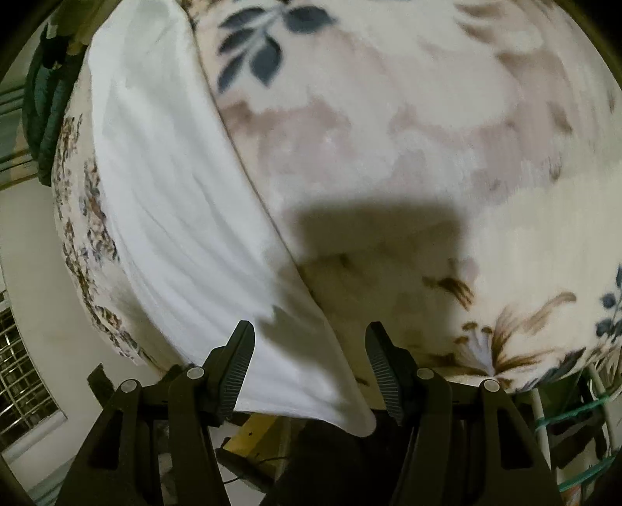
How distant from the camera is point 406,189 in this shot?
0.10 meters

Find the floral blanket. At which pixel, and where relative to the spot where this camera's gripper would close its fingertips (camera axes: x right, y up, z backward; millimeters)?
(428,136), offset (50, 88, 49)

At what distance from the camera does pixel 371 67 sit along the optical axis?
0.07m

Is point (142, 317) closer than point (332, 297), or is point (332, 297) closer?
point (332, 297)

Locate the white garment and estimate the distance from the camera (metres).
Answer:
(163, 202), 0.155 metres

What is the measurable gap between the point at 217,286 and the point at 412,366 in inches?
5.64

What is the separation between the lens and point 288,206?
0.396ft

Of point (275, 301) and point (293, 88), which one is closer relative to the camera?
point (293, 88)

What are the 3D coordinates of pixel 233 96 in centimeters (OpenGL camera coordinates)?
(-3.9, 8.8, -10.3)

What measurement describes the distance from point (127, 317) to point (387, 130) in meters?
0.47

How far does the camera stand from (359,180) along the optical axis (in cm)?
10.3

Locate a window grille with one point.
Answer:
[23, 374]

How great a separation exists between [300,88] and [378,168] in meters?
0.05

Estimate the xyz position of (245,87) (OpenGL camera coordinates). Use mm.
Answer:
(-32, 90, -98)

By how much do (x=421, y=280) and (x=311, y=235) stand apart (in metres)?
0.07

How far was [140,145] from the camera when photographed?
14.1cm

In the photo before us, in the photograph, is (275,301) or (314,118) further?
(275,301)

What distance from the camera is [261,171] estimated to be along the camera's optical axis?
11.5 centimetres

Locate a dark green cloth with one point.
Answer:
(43, 101)

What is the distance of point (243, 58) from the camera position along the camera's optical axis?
0.302 ft

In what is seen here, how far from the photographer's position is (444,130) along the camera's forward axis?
0.246 feet
